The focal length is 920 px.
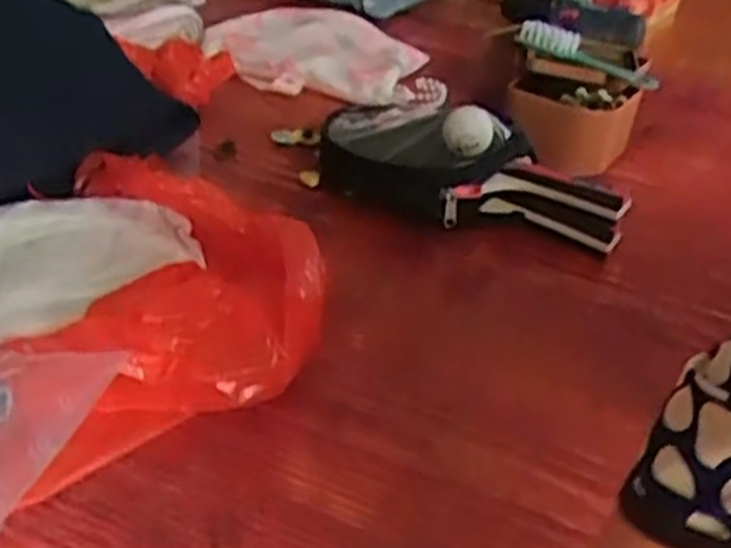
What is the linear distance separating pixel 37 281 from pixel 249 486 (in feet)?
0.688

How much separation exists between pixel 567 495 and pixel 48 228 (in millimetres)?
379

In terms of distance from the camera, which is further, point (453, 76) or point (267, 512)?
point (453, 76)

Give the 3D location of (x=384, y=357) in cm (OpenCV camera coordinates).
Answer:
(1.2, 5.5, 60.2)

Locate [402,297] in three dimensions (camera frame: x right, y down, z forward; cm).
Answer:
(2.6, 1.6, 64.7)

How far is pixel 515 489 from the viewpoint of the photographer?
20.04 inches

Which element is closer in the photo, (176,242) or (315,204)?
(176,242)

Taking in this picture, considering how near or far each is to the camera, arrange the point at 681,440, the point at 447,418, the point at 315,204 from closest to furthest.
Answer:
the point at 681,440 < the point at 447,418 < the point at 315,204

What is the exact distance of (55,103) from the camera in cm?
70.3

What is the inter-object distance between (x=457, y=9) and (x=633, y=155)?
0.398 meters

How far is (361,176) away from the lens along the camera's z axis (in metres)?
0.721

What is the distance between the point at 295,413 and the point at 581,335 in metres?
0.225

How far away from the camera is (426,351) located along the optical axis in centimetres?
61.3

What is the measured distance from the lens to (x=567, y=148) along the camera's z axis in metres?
0.803

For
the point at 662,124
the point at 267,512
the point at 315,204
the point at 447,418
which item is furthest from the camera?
the point at 662,124

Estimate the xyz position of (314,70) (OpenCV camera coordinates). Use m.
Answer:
(-0.051, -0.203, 0.920)

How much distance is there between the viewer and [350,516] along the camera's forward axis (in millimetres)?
482

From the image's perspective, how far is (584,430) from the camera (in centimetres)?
56.6

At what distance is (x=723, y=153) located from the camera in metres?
0.924

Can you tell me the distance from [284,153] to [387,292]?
198 millimetres

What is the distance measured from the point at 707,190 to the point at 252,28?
488 millimetres

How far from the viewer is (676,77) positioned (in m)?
1.107

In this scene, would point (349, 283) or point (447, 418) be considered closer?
point (447, 418)
